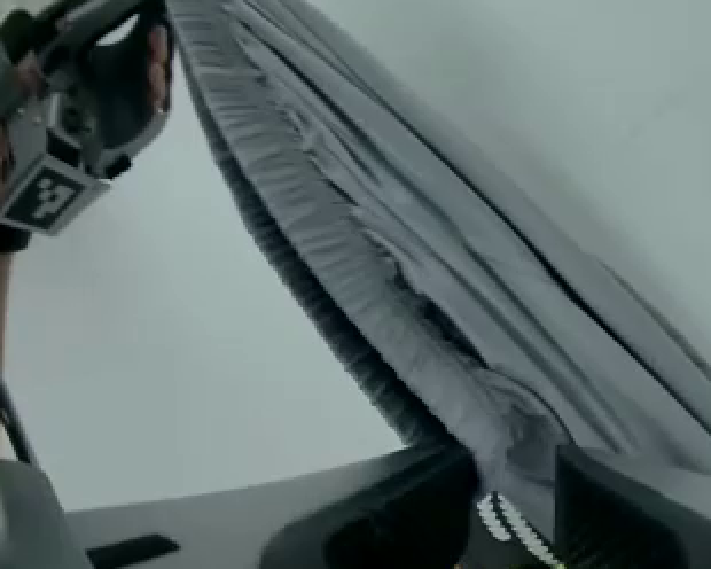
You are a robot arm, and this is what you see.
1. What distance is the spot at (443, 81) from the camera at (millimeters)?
385
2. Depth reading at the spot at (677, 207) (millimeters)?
257
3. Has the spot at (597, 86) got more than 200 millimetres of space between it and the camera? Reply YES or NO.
YES
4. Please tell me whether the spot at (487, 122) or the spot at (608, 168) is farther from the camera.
spot at (487, 122)
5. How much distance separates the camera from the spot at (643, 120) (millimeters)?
251
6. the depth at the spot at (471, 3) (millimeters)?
323
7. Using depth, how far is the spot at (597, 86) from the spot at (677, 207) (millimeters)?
167
